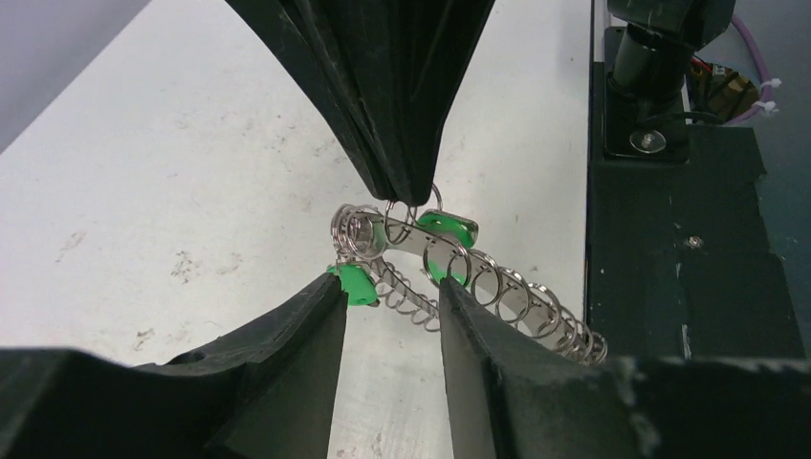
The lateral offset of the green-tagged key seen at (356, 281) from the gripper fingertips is 1.3 cm left.
